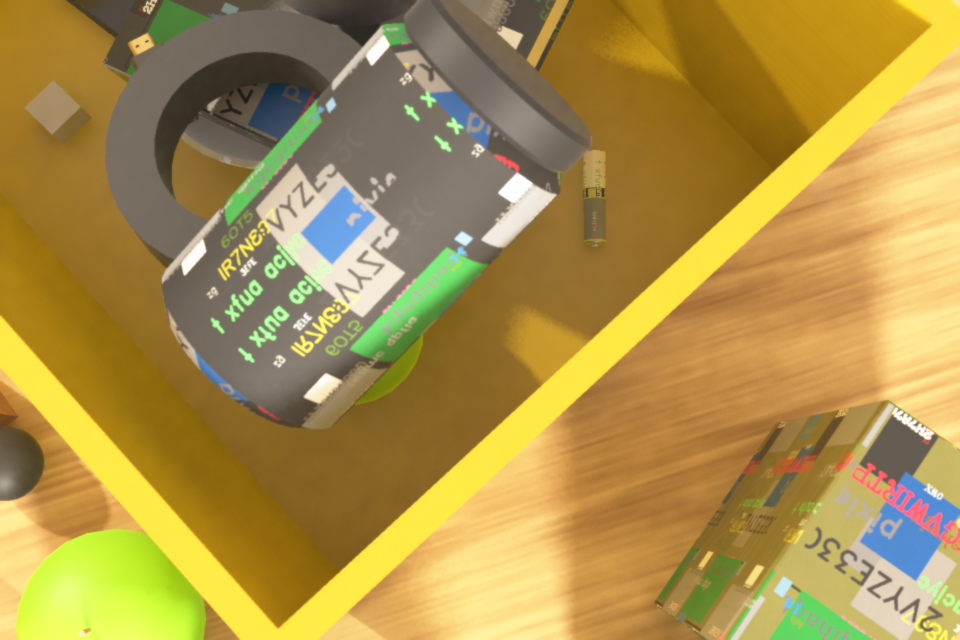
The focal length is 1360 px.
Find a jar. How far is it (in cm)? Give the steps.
Position in the image: (371, 216)
Edges: (283, 138), (454, 301)
Span in the image = sqrt((454 - 283)^2 + (301 - 138)^2) = 236 px
Real span ≈ 7.7 cm
Distance = focal length * real span / span in the image = 1360 * 7.7 / 236 = 44.4 cm
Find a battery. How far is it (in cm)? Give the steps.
Position in the image: (594, 198)
Edges: (594, 150), (594, 246)
Span in the image = 246 - 150 = 96 px
Real span ≈ 4.6 cm
Distance = focal length * real span / span in the image = 1360 * 4.6 / 96 = 65.2 cm
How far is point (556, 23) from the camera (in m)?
0.573
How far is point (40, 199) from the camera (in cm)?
64.6
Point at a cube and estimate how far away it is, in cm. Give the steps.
Position in the image: (58, 112)
Edges: (39, 93), (76, 131)
Span in the image = sqrt((76 - 39)^2 + (131 - 93)^2) = 53 px
Real span ≈ 2.4 cm
Distance = focal length * real span / span in the image = 1360 * 2.4 / 53 = 61.6 cm
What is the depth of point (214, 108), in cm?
57.7
